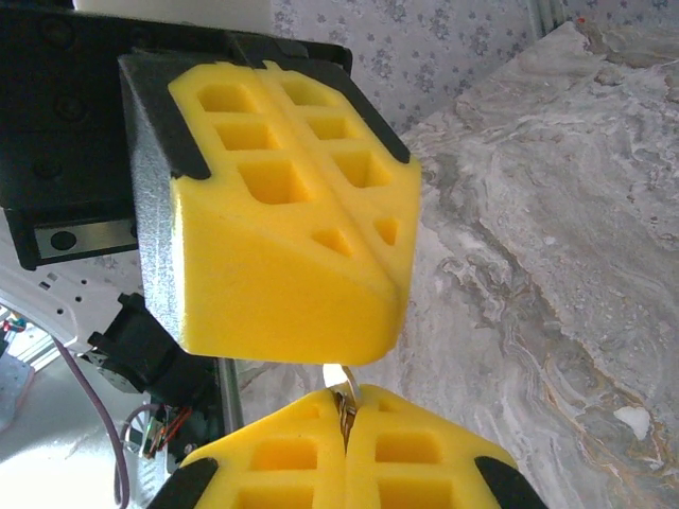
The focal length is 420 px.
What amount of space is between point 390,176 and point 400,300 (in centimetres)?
2.8

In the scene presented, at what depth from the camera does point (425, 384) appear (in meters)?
0.36

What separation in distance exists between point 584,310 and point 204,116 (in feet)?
1.17

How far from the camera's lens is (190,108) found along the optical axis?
73 mm

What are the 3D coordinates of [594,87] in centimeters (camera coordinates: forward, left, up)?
(52.6, -32.6, 21.5)

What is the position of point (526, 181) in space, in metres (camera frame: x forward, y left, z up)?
(0.473, -0.213, 0.084)

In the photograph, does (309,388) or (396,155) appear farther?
(309,388)

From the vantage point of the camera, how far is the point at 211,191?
62 millimetres

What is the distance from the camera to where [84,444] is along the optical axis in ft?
1.78

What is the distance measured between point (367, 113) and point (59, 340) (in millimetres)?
419

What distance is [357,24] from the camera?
647 millimetres

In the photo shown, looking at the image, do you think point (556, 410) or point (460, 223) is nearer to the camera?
point (556, 410)

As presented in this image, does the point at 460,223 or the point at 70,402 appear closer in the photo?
the point at 460,223

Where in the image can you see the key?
[337,380]

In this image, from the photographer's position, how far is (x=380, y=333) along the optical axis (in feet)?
0.21

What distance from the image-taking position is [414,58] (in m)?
0.70

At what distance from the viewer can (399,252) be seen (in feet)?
0.22

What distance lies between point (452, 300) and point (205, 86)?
1.208ft
